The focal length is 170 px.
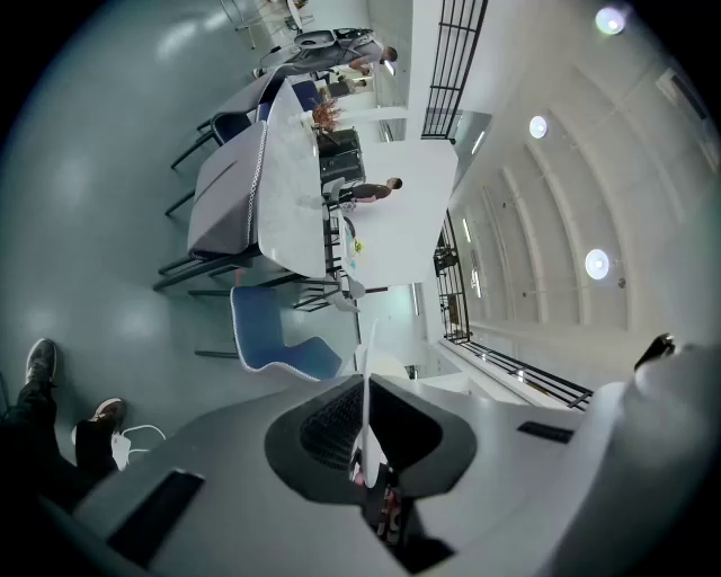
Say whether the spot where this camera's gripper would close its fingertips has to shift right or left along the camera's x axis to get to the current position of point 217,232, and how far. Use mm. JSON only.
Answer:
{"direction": "left", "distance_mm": 419}

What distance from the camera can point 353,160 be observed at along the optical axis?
3.111 metres

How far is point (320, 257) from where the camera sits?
993mm

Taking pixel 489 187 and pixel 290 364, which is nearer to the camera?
pixel 290 364

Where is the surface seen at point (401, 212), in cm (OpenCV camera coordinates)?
(88.9, -180.1, 364.0)

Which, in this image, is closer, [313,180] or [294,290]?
[313,180]

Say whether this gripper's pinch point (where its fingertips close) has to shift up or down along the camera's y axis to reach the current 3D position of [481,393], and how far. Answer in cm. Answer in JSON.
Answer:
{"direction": "down", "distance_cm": 135.5}

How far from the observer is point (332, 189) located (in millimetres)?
2009

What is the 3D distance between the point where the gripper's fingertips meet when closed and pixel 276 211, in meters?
0.642

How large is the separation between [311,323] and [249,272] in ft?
4.556

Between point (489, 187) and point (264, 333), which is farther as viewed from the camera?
point (489, 187)

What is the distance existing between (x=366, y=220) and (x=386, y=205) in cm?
60.2

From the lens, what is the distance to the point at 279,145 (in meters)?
0.553

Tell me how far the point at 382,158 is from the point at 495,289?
242.16 inches

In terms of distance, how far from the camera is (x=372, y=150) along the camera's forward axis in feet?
12.321

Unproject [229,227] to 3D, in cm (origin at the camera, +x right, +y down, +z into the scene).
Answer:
(-36.1, -17.3, 37.4)

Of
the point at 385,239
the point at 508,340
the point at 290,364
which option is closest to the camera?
the point at 290,364

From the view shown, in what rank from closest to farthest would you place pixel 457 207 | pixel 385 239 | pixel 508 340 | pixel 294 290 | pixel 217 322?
pixel 217 322, pixel 294 290, pixel 385 239, pixel 508 340, pixel 457 207

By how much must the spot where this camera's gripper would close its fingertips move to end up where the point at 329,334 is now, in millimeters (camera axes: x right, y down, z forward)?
(-641, 773, 3033)

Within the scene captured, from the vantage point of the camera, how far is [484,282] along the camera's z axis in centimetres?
613.6

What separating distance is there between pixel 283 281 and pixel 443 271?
5316 millimetres

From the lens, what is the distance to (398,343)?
18.625 feet

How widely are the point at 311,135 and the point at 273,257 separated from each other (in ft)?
3.724

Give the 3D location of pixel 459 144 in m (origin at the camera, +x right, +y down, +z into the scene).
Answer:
(3.208, -4.883, 4.167)

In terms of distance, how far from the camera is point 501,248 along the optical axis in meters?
5.211

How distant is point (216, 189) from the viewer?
0.350 m

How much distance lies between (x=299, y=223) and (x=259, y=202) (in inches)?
11.55
